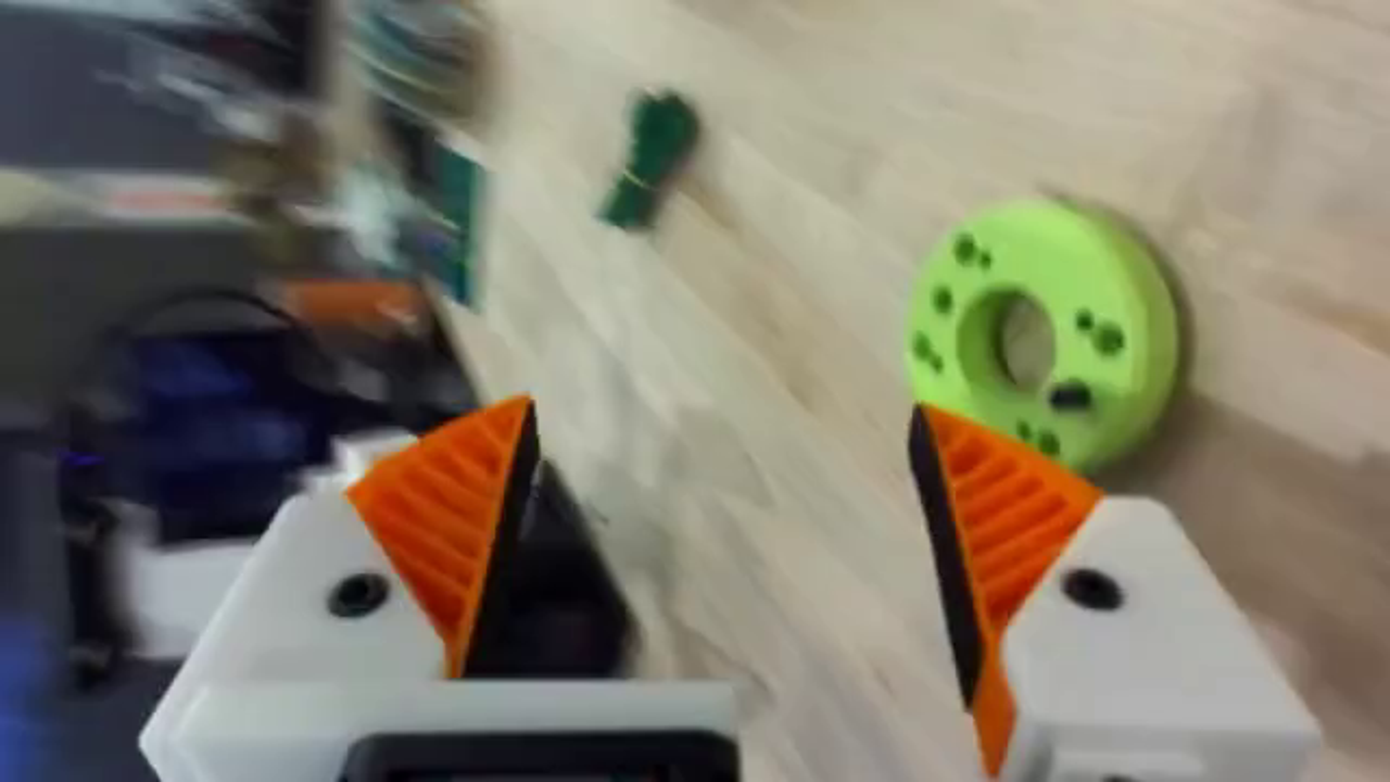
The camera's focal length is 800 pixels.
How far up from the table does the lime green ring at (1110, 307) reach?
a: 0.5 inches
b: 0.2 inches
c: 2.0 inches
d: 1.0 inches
d: 1.0 inches
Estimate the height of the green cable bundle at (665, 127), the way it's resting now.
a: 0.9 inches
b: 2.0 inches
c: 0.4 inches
a: 0.9 inches
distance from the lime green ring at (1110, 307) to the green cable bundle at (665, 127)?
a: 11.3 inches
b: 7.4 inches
a: 11.3 inches
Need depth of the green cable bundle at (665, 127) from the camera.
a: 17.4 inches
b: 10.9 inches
a: 17.4 inches
